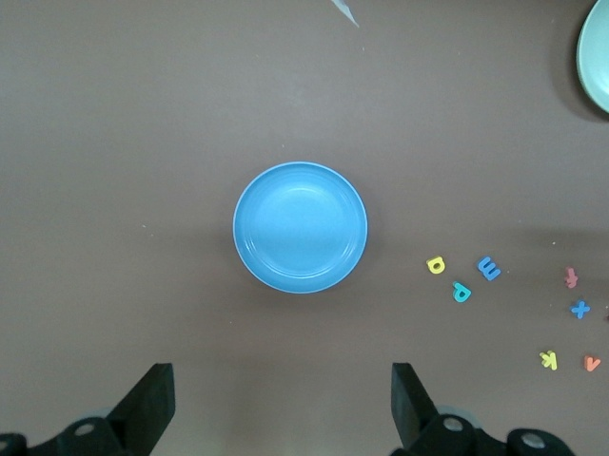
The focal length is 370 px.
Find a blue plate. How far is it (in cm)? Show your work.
Location: (299, 222)
Edges: (253, 180), (347, 274)
Apparent size = √((347 − 253)² + (274 − 180)²) = 133 px
Physical size ≈ 19.6 cm
Distance from the camera = focal length × physical size / apparent size = 370 × 19.6 / 133 = 54.5 cm
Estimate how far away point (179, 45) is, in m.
0.51
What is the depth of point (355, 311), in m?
0.60
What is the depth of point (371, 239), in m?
0.57
